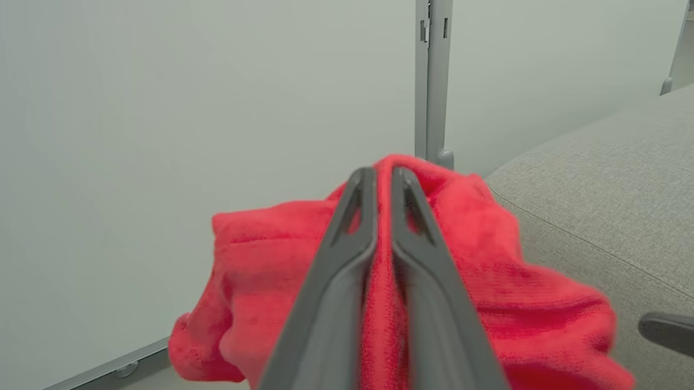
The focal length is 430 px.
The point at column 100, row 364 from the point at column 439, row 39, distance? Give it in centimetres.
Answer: Roughly 70.5 centimetres.
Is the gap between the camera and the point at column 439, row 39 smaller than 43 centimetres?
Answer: No.
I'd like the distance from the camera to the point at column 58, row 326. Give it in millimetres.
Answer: Estimated at 562 millimetres.
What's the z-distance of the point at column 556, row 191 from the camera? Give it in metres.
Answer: The depth is 0.484 metres.
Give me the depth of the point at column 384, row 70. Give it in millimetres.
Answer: 676 millimetres.
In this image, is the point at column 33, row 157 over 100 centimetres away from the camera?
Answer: No.
